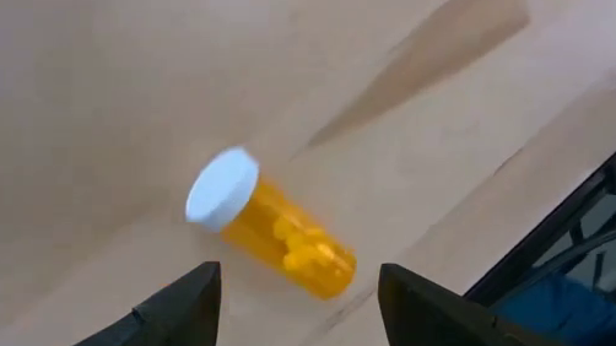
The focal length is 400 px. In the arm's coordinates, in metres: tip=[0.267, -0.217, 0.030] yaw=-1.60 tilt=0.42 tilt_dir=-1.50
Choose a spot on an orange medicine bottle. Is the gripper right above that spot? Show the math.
Orange medicine bottle: pixel (281, 239)
Going straight down, the gripper lands at: (268, 248)
Error right in the image ≈ 0.005 m
Error up in the image ≈ 0.002 m
Image right, in the arm's axes = (cos(yaw), sin(yaw)) = (cos(-1.60), sin(-1.60)) = (-0.029, -1.000)
Image up, in the arm's axes = (-sin(yaw), cos(yaw)) = (1.000, -0.029)
Move = error right * image right + error up * image up = 0.005 * (-0.029, -1.000) + 0.002 * (1.000, -0.029) = (0.002, -0.005) m
New position = tip + move = (0.267, -0.217) + (0.002, -0.005) = (0.269, -0.222) m
Length of the move = sqrt(0.002^2 + (-0.005)^2) = 0.005 m
Lined up (within 0.02 m)? 0.005 < 0.02, so yes
